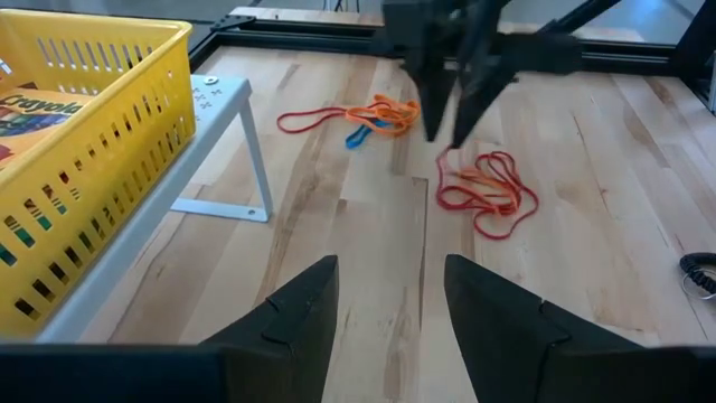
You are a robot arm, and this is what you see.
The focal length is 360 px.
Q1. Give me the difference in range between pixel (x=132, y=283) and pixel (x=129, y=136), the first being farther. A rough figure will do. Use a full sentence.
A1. The depth offset of pixel (x=132, y=283) relative to pixel (x=129, y=136) is 150 mm.

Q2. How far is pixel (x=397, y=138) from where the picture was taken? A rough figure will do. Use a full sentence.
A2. The distance between the lens and pixel (x=397, y=138) is 433 mm.

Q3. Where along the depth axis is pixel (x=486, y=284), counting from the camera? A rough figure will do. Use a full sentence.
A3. As far as I can tell, pixel (x=486, y=284) is 84 mm from the camera.

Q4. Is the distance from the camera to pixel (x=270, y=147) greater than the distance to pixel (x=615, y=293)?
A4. Yes

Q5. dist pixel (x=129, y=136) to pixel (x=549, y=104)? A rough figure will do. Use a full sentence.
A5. From pixel (x=129, y=136) to pixel (x=549, y=104) it is 494 mm.

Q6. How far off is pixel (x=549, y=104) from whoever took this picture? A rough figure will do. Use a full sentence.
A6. Pixel (x=549, y=104) has a depth from the camera of 482 mm.

